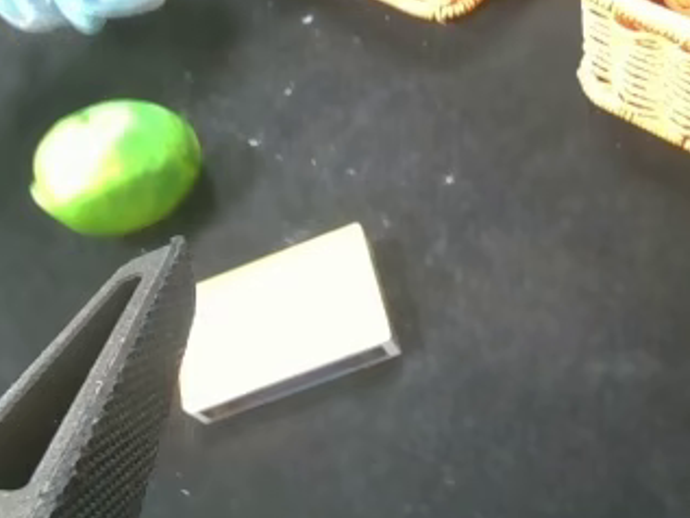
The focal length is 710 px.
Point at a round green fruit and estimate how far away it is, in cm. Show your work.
Position in the image: (120, 149)
Opposite edges: (35, 167), (199, 167)
Size in the image = 199 - 35 = 164 px
Actual size ≈ 7.8 cm
Distance = focal length × actual size / size in the image = 710 × 7.8 / 164 = 33.8 cm
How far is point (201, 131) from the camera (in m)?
0.41
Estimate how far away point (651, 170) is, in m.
0.32
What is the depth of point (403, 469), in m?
0.29
